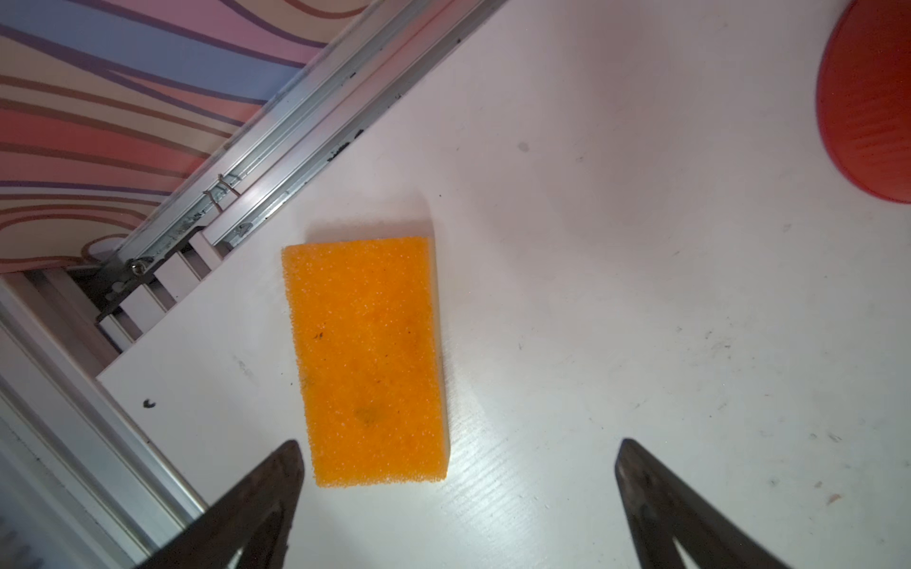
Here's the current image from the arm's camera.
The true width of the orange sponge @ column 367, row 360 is 6.9 cm.
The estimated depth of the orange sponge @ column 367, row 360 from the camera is 15.3 cm.
